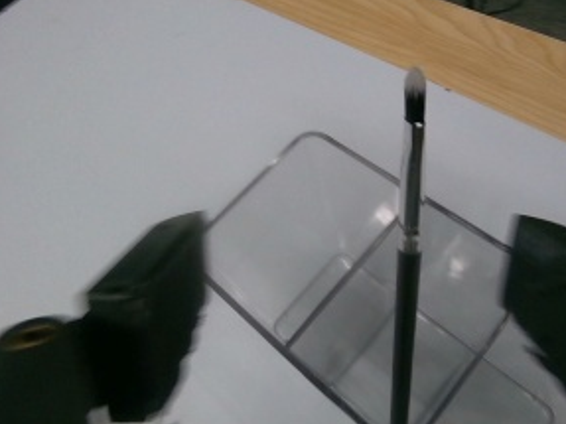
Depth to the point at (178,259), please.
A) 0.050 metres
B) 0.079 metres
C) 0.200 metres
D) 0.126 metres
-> B
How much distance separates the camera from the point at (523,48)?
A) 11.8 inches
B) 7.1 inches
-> A
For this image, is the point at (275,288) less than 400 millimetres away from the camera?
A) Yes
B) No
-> A
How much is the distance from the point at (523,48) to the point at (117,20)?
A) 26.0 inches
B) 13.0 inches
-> B
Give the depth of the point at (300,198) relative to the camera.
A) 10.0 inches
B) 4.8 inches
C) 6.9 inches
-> A
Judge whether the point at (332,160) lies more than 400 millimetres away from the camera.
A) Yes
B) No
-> B
